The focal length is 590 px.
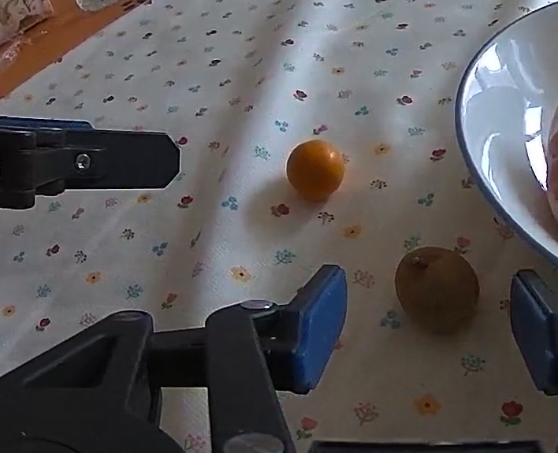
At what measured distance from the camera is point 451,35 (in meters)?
0.316

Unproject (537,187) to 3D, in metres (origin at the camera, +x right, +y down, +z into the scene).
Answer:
(0.095, -0.013, 0.201)

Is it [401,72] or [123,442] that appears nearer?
[123,442]

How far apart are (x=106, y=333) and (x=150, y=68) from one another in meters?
0.316

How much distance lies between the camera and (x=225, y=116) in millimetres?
312

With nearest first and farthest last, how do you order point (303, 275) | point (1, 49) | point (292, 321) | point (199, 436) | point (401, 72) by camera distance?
1. point (292, 321)
2. point (199, 436)
3. point (303, 275)
4. point (401, 72)
5. point (1, 49)

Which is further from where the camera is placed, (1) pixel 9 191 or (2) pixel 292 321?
(1) pixel 9 191

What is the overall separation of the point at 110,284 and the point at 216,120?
0.110 metres

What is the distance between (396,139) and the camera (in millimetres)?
262

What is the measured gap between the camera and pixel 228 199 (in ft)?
0.815

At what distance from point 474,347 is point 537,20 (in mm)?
158

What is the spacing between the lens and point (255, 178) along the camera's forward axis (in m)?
0.258

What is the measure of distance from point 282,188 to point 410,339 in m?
0.097

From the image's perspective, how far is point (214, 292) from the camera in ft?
0.728

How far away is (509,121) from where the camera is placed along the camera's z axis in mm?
217

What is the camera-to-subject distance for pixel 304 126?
288 mm

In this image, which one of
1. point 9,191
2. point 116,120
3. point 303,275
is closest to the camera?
point 9,191

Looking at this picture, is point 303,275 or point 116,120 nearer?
point 303,275

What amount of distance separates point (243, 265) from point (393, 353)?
0.229 feet

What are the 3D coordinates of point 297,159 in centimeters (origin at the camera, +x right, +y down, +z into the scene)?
(0.8, -2.8, 24.4)

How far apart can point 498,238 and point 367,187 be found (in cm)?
6.2

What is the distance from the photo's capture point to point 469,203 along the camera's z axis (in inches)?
8.73

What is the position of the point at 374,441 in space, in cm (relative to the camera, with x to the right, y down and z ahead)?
(2.6, 6.6, 16.9)
